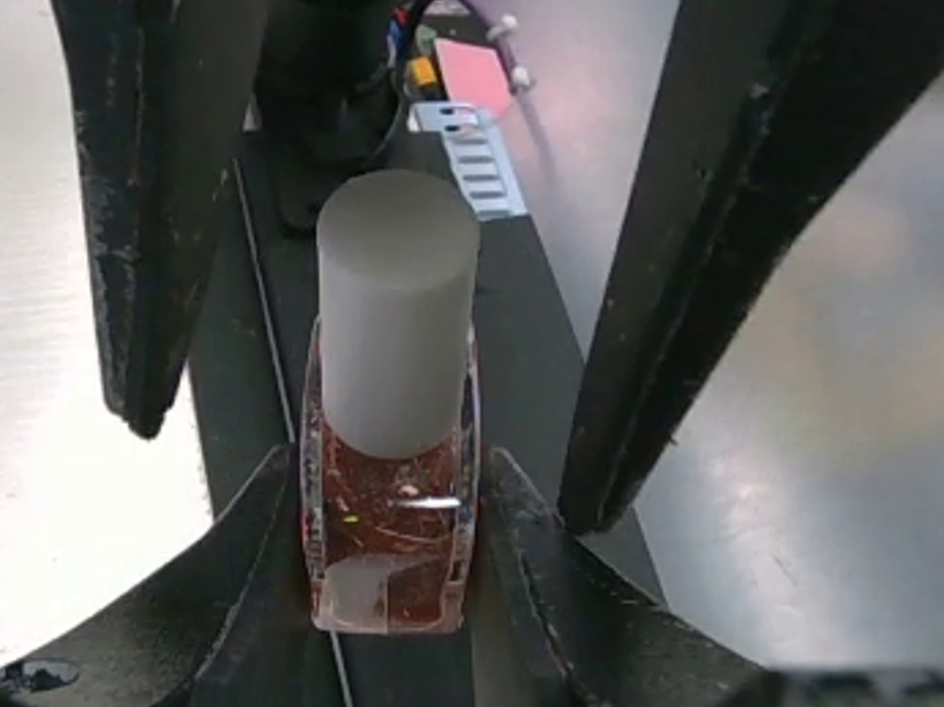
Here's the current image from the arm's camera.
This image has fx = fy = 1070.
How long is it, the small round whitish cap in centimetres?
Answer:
around 3.3 cm
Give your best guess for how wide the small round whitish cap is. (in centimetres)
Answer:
around 1.5 cm
